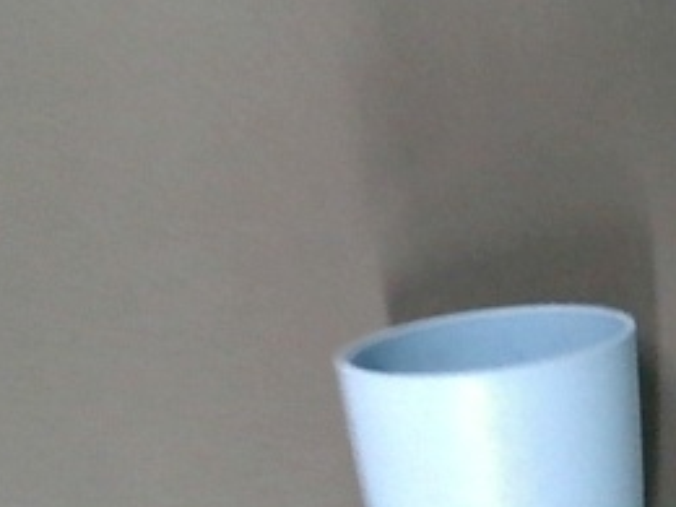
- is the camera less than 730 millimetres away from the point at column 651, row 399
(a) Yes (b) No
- (a) Yes
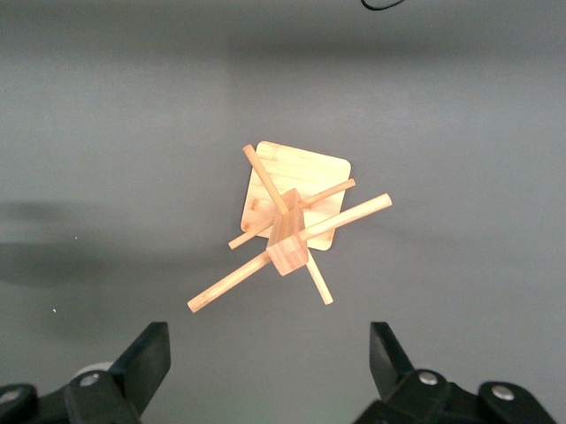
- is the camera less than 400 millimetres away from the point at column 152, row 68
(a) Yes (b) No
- (b) No
